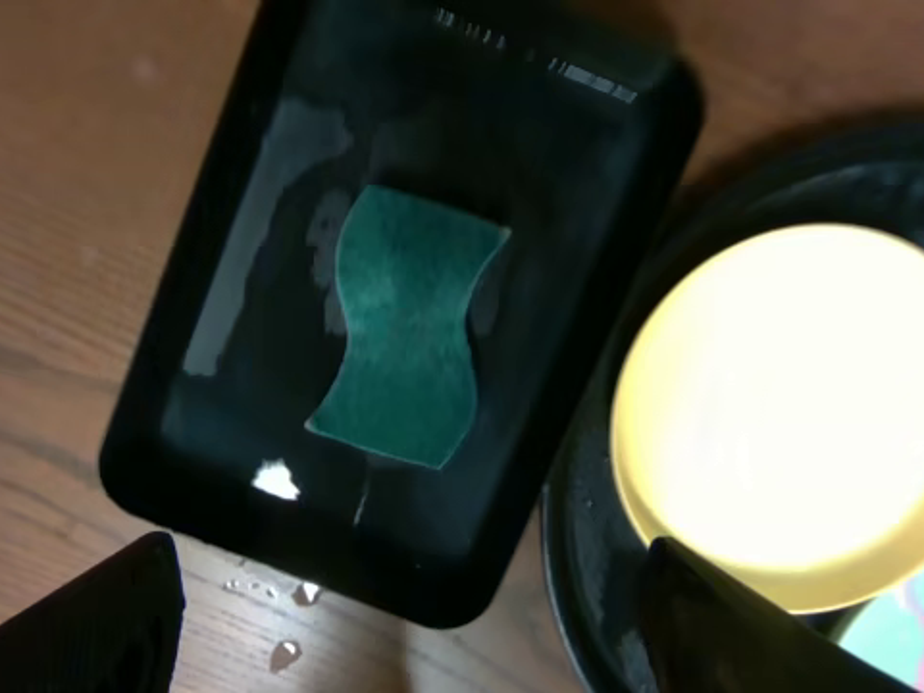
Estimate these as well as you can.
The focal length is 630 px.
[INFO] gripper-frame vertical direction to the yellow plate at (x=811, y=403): down
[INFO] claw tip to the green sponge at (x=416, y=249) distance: 19 cm
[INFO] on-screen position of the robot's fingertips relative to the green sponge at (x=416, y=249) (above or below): below
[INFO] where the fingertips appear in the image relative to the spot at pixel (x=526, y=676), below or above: above
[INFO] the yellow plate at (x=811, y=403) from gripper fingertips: 29 cm
